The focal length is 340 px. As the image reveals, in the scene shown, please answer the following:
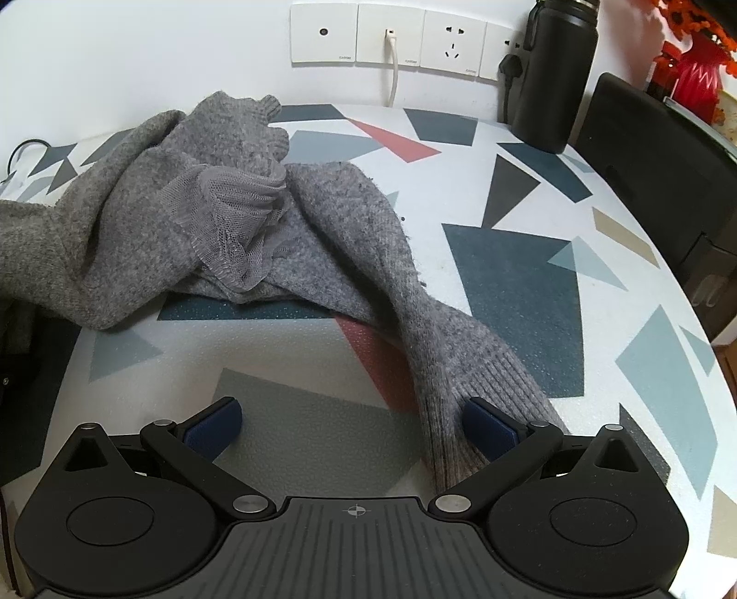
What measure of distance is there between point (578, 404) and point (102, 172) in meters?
0.318

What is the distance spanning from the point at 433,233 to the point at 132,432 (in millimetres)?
229

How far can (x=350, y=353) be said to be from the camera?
178mm

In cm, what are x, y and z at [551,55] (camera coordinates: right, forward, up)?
(24.2, 26.9, 32.0)

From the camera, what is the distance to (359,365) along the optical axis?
17.5 centimetres

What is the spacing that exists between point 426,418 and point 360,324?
78 millimetres

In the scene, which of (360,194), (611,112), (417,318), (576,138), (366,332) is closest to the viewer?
(417,318)

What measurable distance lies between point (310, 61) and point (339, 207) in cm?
37.2

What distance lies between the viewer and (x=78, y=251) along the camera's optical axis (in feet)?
0.483

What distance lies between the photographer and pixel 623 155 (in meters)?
0.303

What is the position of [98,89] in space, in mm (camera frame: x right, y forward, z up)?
(-399, 341, 369)

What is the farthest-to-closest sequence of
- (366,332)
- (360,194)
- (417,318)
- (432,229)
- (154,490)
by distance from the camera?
(432,229) → (366,332) → (360,194) → (417,318) → (154,490)

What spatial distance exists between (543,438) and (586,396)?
0.122 m

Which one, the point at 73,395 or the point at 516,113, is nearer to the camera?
the point at 73,395

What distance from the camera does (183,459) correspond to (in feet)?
0.227

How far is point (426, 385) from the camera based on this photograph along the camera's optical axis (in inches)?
4.88

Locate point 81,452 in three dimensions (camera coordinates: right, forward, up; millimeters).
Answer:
(-70, 65, -34)

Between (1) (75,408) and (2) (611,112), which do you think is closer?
(1) (75,408)

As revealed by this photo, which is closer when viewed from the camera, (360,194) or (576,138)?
(360,194)

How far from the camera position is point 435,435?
4.72 inches

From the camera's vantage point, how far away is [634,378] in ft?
0.555

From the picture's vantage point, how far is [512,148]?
1.158 ft

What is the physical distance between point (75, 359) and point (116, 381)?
4.3 cm
